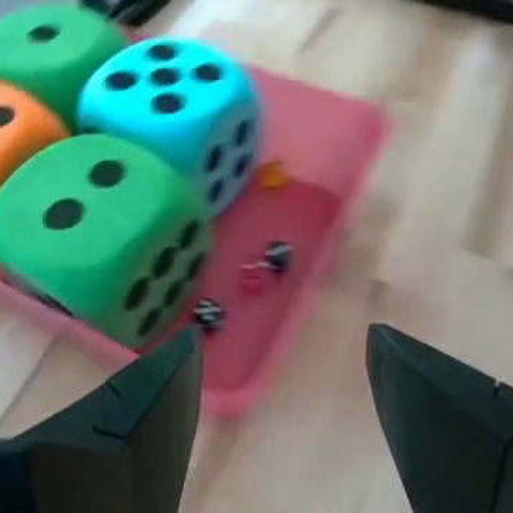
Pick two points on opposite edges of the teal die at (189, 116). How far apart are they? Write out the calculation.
Physical size ≈ 10.1 cm
Opposite edges: (107, 62), (256, 159)
Apparent size = √((256 − 107)² + (159 − 62)²) = 178 px
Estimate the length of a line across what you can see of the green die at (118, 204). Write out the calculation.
Physical size ≈ 7.7 cm
Opposite edges: (57, 299), (151, 153)
Apparent size = √((151 − 57)² + (299 − 153)²) = 174 px
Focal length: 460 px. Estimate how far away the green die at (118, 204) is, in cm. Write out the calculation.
Depth = focal length × physical size / apparent size = 460 × 7.7 / 174 = 20.4 cm
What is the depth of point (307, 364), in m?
0.244
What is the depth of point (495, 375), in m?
0.240
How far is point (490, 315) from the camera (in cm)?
26.0
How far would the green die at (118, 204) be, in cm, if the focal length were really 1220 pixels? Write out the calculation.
Depth = focal length × physical size / apparent size = 1220 × 7.7 / 174 = 54.0 cm
